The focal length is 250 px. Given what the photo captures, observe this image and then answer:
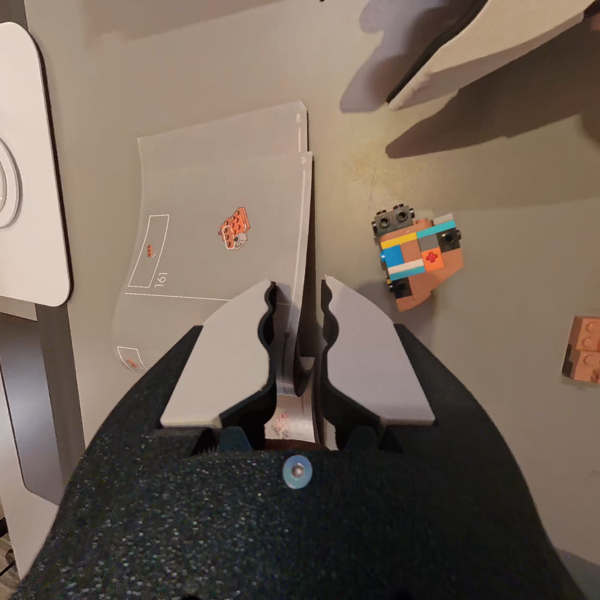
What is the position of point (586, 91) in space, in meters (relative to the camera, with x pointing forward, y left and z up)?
(0.115, -0.131, 0.095)

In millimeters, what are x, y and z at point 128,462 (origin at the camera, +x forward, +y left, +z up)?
(55, 37, -36)

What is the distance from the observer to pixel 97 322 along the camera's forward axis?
239 millimetres

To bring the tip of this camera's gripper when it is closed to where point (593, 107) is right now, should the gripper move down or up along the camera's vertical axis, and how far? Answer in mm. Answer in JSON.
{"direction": "up", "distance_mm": 79}

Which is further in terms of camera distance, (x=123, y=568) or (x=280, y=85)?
(x=280, y=85)

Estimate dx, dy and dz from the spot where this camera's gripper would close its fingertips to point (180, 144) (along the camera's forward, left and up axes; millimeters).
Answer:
(32, 83, 99)

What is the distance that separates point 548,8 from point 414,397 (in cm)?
11.8

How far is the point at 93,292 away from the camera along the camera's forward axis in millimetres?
233

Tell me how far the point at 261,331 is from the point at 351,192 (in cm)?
10.8

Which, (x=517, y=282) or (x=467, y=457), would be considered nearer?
(x=467, y=457)

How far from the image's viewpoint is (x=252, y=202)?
0.514ft

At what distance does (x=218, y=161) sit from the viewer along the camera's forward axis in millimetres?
167

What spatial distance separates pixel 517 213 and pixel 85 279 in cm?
32.9

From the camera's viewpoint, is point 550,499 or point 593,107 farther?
point 550,499

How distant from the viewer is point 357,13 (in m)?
0.134

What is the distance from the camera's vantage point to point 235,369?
7.6 centimetres

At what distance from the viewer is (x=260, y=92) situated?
0.513ft

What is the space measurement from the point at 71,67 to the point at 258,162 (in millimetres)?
177

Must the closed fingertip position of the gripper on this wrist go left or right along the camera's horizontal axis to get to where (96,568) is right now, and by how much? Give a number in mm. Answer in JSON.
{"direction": "left", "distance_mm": 31}

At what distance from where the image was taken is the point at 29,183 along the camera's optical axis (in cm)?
22.3

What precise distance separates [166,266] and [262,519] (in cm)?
16.2

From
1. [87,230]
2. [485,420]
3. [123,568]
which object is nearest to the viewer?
[123,568]

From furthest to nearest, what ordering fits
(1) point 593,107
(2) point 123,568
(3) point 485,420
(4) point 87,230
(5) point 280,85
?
(4) point 87,230 → (5) point 280,85 → (1) point 593,107 → (3) point 485,420 → (2) point 123,568

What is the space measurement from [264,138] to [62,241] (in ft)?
0.684

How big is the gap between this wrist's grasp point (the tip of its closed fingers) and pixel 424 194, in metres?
0.087

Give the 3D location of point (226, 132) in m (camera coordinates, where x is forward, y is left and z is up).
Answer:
(0.165, 0.048, 0.110)

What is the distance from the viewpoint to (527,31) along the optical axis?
0.077 meters
